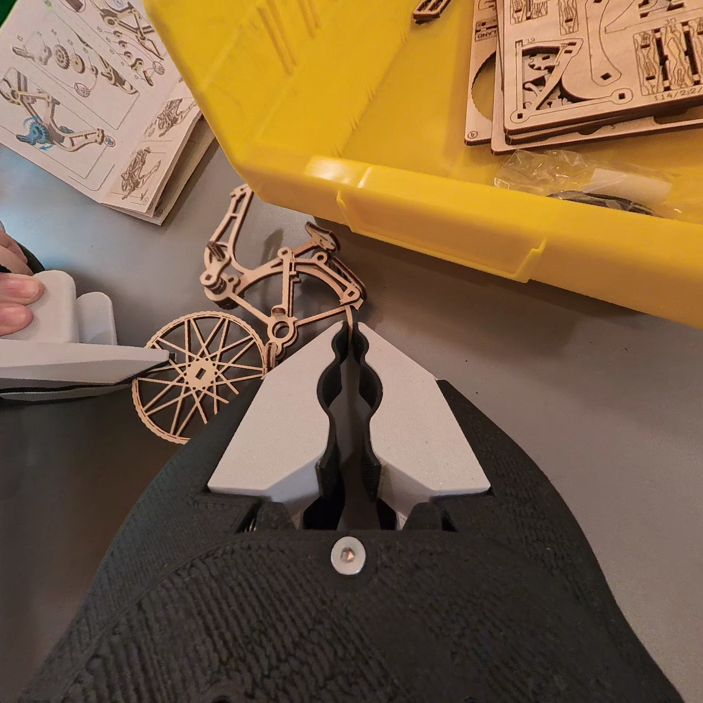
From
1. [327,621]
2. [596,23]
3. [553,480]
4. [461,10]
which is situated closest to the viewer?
[327,621]

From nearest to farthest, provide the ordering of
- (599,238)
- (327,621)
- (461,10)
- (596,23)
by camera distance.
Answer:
1. (327,621)
2. (599,238)
3. (596,23)
4. (461,10)

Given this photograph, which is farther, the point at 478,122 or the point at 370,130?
the point at 370,130

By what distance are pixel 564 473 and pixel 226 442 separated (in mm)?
123

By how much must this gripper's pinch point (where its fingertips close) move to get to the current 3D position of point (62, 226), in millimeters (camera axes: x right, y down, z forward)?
(-266, -102, 118)

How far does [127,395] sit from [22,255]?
0.334 feet

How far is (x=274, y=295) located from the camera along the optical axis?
7.00 inches

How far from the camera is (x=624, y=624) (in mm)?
46

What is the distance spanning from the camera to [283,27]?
13.2cm

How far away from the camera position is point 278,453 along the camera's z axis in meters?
0.072

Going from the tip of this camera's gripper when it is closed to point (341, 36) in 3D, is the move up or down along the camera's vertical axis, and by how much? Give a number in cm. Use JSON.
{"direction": "up", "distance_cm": 15.4}

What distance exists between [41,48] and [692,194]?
40.9cm

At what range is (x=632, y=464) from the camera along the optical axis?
109mm

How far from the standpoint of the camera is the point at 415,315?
0.149m

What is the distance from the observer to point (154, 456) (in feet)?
0.573

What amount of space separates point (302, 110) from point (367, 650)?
0.679ft

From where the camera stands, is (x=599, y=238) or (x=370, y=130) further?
(x=370, y=130)

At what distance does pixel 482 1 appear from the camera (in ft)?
0.571

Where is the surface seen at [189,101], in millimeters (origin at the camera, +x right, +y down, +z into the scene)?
(-128, -197, 233)

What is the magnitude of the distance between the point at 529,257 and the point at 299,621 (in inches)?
4.34

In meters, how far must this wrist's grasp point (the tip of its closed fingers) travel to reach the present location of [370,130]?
0.130

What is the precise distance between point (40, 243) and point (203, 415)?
0.288m

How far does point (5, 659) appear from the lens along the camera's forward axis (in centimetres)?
16.9

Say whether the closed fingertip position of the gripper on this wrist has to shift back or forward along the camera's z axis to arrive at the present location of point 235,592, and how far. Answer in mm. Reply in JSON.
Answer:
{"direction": "back", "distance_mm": 107}

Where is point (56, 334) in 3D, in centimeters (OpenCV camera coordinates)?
(-13.5, -0.8, 13.5)

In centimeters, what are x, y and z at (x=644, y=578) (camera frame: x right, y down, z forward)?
(10.0, 7.7, 10.0)

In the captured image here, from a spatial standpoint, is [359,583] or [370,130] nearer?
[359,583]
